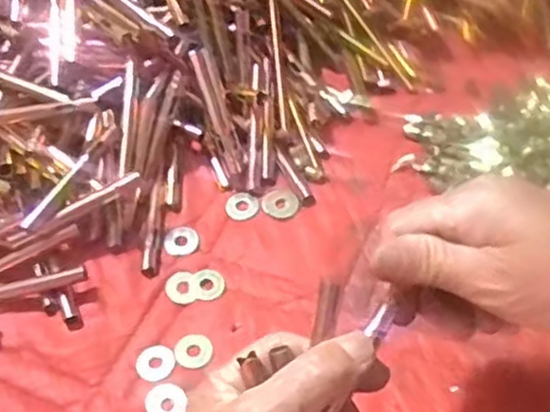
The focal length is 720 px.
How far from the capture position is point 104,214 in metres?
0.46

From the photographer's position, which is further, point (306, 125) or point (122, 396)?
point (306, 125)

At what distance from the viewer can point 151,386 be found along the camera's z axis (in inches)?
16.12

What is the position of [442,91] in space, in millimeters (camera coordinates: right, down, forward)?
(124, -85, 546)

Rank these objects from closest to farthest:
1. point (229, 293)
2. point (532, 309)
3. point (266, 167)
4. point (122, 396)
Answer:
point (532, 309), point (122, 396), point (229, 293), point (266, 167)

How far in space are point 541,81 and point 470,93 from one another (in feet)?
0.17

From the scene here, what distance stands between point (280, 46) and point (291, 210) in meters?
0.13

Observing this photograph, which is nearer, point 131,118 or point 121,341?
point 121,341

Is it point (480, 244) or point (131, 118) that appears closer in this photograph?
point (480, 244)

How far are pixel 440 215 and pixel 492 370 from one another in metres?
0.14

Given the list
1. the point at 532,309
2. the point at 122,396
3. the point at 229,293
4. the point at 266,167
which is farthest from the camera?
the point at 266,167

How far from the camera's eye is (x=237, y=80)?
51.2 centimetres

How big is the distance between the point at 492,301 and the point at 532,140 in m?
0.21

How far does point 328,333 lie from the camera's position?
1.034 ft

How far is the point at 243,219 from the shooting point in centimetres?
47.4

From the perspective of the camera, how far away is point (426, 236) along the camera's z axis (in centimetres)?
31.2

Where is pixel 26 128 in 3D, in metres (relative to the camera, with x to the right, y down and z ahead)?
(-0.165, -0.051, 0.473)

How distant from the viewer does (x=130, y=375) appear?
0.41 metres

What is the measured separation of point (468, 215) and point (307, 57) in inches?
10.40

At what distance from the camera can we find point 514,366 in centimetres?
40.8

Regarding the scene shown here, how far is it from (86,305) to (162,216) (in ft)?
0.25

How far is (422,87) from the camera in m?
0.55

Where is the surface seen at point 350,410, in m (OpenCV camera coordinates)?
(0.032, 0.086, 0.306)
